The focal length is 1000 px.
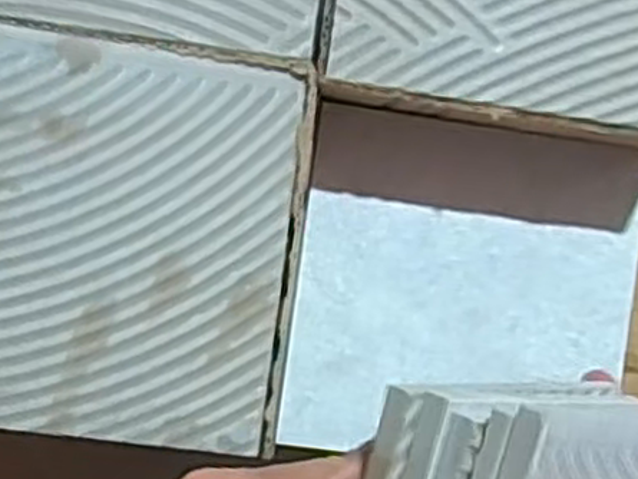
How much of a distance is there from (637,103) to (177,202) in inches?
7.23

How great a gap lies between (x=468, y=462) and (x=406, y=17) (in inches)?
7.27

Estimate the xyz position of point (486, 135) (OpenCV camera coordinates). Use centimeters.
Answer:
(7.3, -4.6, 43.7)

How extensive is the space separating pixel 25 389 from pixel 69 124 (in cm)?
10.0

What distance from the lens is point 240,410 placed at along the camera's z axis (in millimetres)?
382

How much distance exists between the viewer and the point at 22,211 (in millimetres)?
379

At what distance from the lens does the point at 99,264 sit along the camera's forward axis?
38.1 cm

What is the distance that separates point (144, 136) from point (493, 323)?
0.17m

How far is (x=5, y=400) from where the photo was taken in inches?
14.79

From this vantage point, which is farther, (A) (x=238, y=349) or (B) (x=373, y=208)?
(B) (x=373, y=208)

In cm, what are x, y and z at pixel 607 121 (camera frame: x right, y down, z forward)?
(11.4, -4.7, 39.2)

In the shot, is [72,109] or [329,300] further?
[329,300]

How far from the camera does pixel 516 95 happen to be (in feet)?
1.28

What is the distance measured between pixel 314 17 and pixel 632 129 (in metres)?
0.13

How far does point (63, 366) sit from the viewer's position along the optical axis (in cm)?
37.8

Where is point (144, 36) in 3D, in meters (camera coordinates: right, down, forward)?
(-0.066, -0.076, 0.387)

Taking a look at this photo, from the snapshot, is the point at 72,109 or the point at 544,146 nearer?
the point at 72,109

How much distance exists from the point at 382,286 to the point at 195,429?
4.10 inches

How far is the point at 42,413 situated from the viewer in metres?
0.38

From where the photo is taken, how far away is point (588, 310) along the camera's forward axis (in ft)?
1.42

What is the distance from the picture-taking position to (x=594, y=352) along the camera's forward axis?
431mm
